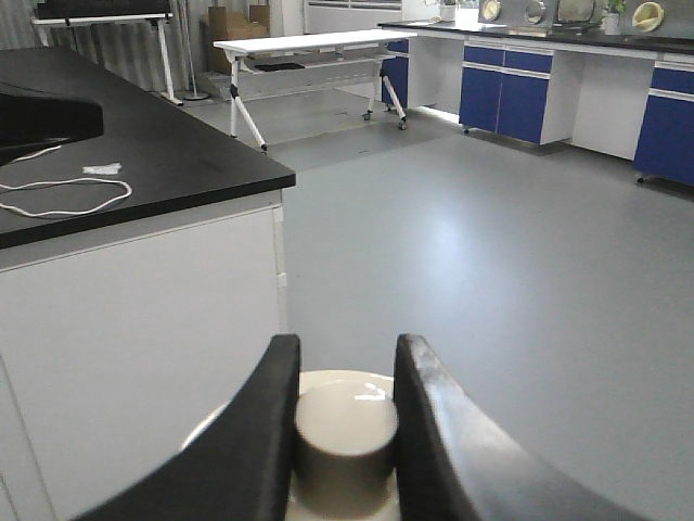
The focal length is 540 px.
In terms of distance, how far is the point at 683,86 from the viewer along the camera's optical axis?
2771 millimetres

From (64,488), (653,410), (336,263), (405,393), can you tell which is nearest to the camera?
(405,393)

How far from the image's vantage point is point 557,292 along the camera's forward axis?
2070 millimetres

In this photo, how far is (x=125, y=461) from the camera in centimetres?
107.9

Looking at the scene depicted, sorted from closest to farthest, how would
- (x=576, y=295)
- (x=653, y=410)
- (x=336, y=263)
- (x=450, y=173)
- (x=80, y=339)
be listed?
(x=80, y=339), (x=653, y=410), (x=576, y=295), (x=336, y=263), (x=450, y=173)

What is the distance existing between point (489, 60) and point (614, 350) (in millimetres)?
2639

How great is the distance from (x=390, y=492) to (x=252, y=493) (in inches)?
1.53

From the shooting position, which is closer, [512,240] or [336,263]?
[336,263]

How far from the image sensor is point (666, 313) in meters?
1.931

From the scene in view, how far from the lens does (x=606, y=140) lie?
3572 mm

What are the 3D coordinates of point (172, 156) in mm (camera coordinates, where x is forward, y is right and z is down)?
(1142, -364, -186)

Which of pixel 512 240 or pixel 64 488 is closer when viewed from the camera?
pixel 64 488

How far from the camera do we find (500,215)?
277.8 cm

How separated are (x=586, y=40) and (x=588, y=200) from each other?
99.3 cm

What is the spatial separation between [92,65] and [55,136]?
235.9 cm

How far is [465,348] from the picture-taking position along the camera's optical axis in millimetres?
1765

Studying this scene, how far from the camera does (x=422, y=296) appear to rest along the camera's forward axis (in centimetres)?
206.6

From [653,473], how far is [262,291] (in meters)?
1.058

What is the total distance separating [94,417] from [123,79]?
1.448m

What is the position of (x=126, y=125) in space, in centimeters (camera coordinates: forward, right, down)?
(139.1, -56.4, -30.8)

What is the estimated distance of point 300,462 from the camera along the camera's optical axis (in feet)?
0.297

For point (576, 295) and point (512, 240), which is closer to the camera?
point (576, 295)

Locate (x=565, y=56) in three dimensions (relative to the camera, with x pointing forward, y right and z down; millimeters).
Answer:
(3415, 1423, -1196)
